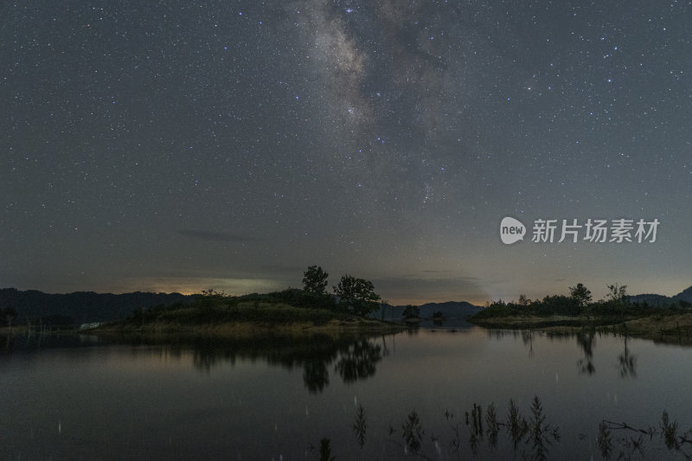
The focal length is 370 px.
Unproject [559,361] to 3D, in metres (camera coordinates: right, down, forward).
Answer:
(29.64, 18.16, 50.75)

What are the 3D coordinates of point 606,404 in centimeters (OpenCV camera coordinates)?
(1976, 1317, 2766)

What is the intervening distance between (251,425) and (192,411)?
6.66 meters

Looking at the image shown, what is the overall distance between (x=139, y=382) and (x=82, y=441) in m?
20.1

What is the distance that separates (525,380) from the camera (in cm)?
3716

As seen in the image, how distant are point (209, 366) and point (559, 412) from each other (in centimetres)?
4119

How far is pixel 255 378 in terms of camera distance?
40.4 metres

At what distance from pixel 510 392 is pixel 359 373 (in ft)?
54.0

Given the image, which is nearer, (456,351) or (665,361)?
(665,361)

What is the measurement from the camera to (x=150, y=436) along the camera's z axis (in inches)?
866

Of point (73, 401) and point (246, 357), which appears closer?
point (73, 401)

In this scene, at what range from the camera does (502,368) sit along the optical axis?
45.8 m

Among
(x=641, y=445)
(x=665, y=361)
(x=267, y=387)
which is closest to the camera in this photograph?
(x=641, y=445)

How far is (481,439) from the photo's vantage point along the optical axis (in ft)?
65.2

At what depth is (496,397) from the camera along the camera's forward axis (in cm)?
3034

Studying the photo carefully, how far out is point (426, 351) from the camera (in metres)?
65.4

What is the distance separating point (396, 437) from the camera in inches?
816

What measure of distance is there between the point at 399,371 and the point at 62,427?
106 ft

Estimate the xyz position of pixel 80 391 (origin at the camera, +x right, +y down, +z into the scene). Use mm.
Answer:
(-26144, 15866, 36000)

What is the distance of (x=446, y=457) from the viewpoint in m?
17.6

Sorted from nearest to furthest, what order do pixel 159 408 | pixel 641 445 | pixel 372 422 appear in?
pixel 641 445 → pixel 372 422 → pixel 159 408

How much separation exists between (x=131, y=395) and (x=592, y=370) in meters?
49.2

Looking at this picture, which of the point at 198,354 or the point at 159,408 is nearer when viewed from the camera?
the point at 159,408
